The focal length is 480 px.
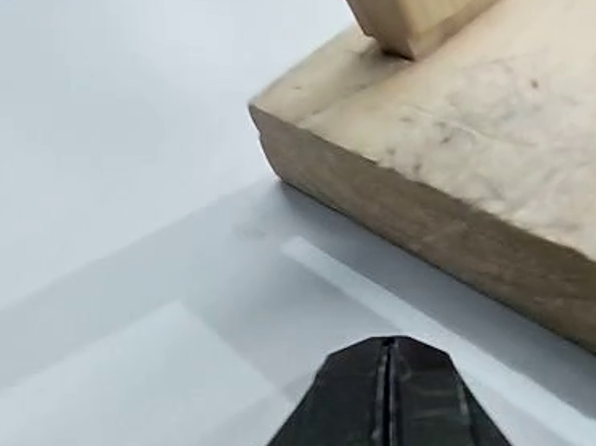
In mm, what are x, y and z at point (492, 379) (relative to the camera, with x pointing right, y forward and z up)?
(41, 95, -33)

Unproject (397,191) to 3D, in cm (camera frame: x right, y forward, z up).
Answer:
(2.4, 11.8, 0.8)

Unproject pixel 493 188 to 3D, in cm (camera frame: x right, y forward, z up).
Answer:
(4.0, 9.8, 0.7)

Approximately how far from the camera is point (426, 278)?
4.73 inches

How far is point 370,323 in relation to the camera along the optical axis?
0.11 meters

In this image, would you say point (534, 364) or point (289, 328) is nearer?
point (534, 364)

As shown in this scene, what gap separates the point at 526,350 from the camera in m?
0.10

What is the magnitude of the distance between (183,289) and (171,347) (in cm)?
1.8

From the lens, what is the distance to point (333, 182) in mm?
142

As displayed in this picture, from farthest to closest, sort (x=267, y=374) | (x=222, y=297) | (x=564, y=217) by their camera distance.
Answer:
(x=222, y=297)
(x=267, y=374)
(x=564, y=217)

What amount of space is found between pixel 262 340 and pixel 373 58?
0.09 m

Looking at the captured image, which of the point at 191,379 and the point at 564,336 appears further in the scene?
the point at 191,379

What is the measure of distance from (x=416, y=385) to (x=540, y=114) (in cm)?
7.4

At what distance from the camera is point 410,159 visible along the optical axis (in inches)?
4.50

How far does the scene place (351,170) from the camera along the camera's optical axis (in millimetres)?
131

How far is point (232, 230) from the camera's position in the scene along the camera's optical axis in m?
0.15

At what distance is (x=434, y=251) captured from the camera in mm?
119

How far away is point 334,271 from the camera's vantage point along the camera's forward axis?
12.5 centimetres

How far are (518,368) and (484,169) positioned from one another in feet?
0.14

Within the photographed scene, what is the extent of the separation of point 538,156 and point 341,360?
61mm

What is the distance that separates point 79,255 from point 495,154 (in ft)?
0.41

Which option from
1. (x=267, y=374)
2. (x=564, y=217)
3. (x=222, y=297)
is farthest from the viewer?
(x=222, y=297)
